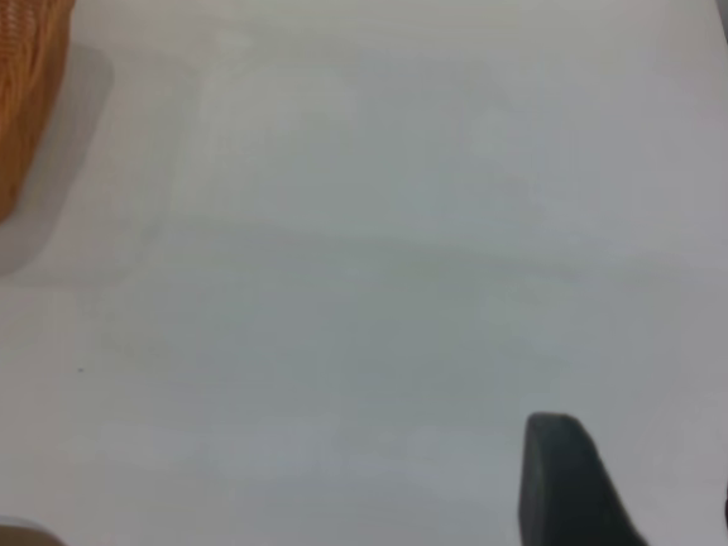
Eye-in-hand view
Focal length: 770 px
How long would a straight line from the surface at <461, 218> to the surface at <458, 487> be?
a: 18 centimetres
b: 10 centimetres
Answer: a
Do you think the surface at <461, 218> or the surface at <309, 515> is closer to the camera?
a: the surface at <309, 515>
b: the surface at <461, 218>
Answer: a
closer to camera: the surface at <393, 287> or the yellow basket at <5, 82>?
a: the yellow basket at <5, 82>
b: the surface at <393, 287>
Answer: a
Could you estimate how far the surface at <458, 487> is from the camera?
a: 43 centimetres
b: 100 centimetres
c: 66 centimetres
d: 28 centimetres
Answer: a
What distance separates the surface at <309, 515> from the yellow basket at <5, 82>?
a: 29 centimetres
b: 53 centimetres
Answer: a
